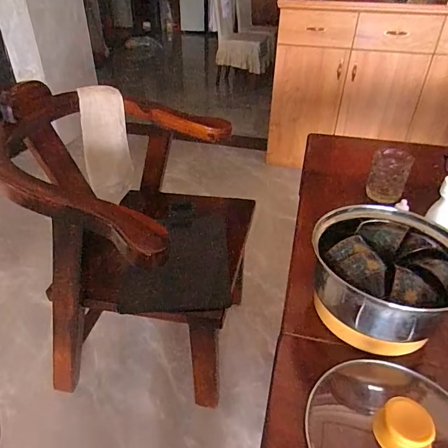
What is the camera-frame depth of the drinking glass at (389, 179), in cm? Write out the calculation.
Edges: (397, 148), (379, 203)
Actual size across the view ≈ 10.1 cm
Apparent size = √((397 - 379)² + (203 - 148)²) = 58 px
Focal length ≈ 370 px
Depth = focal length × actual size / apparent size = 370 × 10.1 / 58 = 64.4 cm
